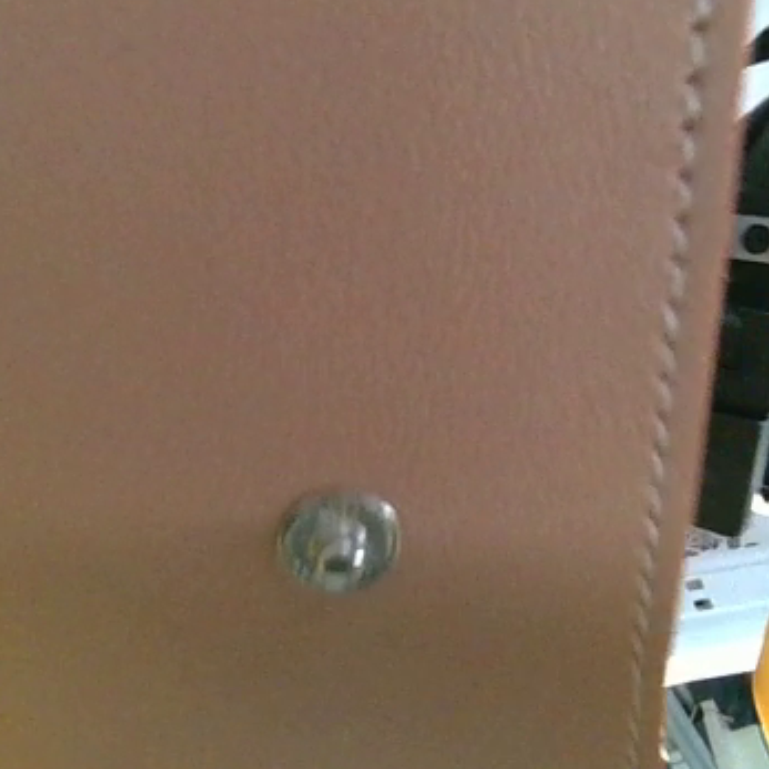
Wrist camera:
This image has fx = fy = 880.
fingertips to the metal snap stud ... 3 centimeters
